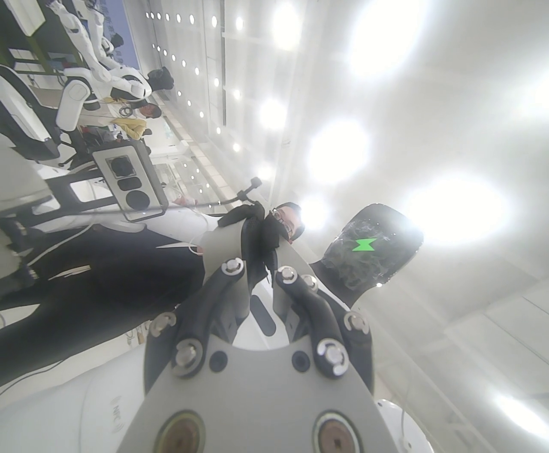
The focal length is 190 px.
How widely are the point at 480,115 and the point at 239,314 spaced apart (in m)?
3.564

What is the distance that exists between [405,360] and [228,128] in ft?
23.438

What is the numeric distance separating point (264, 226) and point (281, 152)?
189.10 inches

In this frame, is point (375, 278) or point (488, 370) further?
point (488, 370)

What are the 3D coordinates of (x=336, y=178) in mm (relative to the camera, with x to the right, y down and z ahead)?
(1474, -936, 3862)

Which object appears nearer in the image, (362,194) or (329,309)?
(329,309)

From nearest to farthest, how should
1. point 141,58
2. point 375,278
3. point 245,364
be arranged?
point 245,364, point 375,278, point 141,58

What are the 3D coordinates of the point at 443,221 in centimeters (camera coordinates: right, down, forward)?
(263.4, -4.3, 281.0)

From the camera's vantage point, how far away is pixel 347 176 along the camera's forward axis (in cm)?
368.7

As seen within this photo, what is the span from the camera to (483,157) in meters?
2.311

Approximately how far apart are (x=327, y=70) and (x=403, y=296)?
4299mm

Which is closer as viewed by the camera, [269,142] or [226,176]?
[269,142]

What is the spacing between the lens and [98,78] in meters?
1.653

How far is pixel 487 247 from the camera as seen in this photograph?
254.8 cm

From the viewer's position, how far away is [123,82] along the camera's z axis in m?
1.762

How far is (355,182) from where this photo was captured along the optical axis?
360.0 centimetres

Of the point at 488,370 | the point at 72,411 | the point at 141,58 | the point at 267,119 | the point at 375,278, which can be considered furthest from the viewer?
the point at 141,58

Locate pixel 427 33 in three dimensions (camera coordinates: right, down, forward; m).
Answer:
(2.014, -2.363, 2.356)

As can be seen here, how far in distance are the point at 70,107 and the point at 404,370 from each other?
657.9 centimetres

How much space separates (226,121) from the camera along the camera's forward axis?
576.2 cm

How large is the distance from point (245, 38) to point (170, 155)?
3786 mm

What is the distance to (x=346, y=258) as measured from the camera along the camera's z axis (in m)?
0.464

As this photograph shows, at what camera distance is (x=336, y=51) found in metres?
3.179
